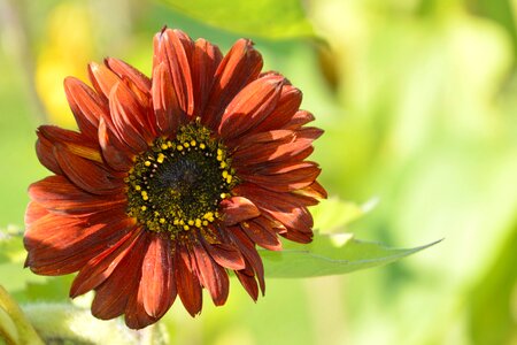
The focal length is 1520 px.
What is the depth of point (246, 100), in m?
0.583
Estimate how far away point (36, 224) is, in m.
0.565
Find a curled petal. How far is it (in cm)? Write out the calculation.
Location: (70, 198)
Opposite edges: (29, 190), (124, 206)
Size in pixels = sqrt((124 - 29)**2 + (206 - 190)**2) = 96 px
True size ~ 3.6 cm
Distance from the camera = focal length * true size / size in pixels = 1520 * 3.6 / 96 = 57.0 cm
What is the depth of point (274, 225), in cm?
58.8
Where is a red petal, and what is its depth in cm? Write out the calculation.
Location: (71, 240)
Opposite edges: (28, 255), (132, 223)
Size in pixels = sqrt((132 - 28)**2 + (255 - 223)**2) = 109 px
True size ~ 4.1 cm
Distance from the camera = focal length * true size / size in pixels = 1520 * 4.1 / 109 = 57.2 cm
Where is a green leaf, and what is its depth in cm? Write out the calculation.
Location: (329, 257)
Opposite edges: (264, 263), (434, 243)
Size in pixels = sqrt((434 - 264)**2 + (263 - 243)**2) = 171 px
True size ~ 7.0 cm
Distance from the camera = focal length * true size / size in pixels = 1520 * 7.0 / 171 = 62.2 cm
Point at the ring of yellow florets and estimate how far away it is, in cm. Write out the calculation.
Location: (180, 182)
Opposite edges: (139, 222), (221, 143)
Size in pixels = sqrt((221 - 139)**2 + (222 - 143)**2) = 114 px
True size ~ 4.5 cm
Distance from the camera = focal length * true size / size in pixels = 1520 * 4.5 / 114 = 60.0 cm
